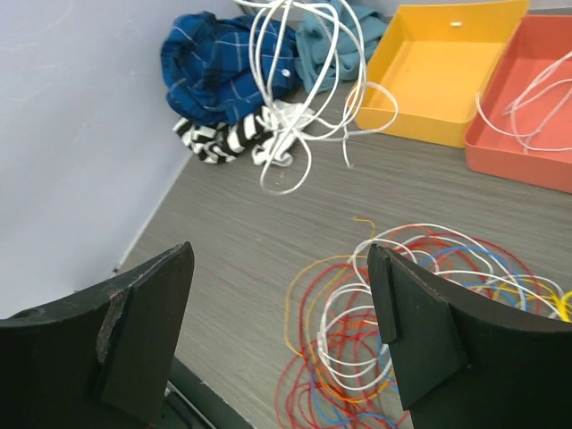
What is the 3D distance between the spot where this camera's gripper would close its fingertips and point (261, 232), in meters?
0.41

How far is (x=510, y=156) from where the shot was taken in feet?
1.26

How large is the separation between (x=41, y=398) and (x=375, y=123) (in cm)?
51.9

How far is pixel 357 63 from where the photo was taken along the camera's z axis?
0.57 m

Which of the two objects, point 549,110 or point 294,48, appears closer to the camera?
point 549,110

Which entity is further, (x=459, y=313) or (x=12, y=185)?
(x=12, y=185)

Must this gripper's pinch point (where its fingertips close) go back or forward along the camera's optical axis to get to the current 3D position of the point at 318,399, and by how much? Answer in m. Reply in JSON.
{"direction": "forward", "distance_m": 0.261}

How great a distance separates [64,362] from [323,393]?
393 millimetres

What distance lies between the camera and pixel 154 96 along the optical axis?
705 mm

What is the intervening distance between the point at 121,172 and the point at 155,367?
2.204ft

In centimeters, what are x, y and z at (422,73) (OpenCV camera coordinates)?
(21.5, -22.4, 55.4)

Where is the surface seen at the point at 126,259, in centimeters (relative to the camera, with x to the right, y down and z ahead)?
(-31.5, 8.9, 68.2)

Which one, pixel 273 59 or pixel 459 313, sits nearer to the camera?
pixel 459 313

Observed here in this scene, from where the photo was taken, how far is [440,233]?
0.43 m

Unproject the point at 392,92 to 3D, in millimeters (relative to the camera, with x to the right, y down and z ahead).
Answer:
(171, -197, 564)

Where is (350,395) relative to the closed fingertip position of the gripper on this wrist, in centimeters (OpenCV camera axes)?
(7.5, 18.9, 24.6)

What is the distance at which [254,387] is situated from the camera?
45.3 centimetres

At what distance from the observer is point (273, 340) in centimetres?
47.0

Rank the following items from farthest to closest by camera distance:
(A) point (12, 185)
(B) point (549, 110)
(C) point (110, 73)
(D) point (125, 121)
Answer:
(D) point (125, 121), (C) point (110, 73), (A) point (12, 185), (B) point (549, 110)

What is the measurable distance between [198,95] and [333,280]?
1.278 feet

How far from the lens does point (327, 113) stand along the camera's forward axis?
61.0 cm

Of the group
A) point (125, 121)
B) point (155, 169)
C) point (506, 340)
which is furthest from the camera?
point (155, 169)

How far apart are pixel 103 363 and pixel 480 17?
61.2 centimetres

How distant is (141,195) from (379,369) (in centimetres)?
58.6

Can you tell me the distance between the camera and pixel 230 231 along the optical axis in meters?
0.59

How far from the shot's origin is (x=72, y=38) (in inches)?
22.56

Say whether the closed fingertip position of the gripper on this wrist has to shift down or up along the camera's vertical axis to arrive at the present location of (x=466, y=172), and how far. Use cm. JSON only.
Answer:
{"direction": "up", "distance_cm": 7.1}
